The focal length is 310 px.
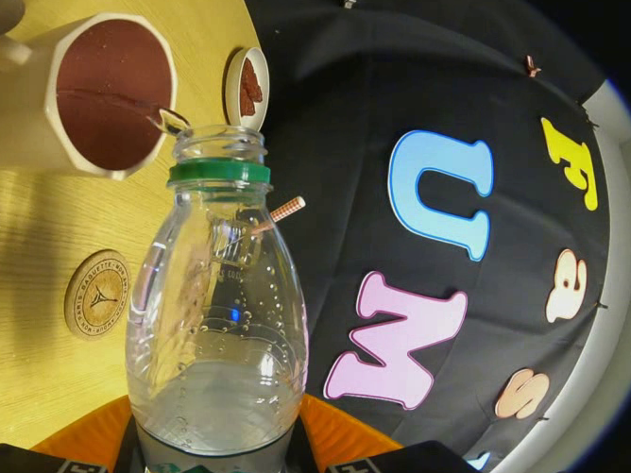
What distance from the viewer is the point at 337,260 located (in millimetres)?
675

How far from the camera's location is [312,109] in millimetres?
732

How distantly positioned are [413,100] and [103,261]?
32.32 inches

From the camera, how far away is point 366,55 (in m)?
0.757

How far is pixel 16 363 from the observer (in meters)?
0.125

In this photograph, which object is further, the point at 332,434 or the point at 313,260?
the point at 313,260

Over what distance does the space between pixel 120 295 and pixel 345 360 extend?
54.1cm

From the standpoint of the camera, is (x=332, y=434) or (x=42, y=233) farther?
(x=42, y=233)

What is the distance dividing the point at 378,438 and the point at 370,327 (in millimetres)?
598

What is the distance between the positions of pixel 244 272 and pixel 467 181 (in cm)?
76.6

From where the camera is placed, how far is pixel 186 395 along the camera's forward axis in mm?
75

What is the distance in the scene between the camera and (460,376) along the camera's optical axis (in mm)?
669

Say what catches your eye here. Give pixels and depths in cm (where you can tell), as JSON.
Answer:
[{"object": "round cork coaster", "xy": [95, 293], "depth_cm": 22.0}, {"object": "green neck ring", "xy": [218, 172]}]

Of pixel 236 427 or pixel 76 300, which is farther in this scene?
pixel 76 300

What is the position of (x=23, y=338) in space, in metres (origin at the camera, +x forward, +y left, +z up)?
(0.136, 0.204, -0.083)

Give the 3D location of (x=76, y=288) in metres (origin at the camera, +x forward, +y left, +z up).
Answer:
(0.193, 0.192, -0.047)

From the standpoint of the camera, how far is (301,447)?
0.283 feet

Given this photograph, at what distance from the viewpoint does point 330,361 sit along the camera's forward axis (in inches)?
25.69
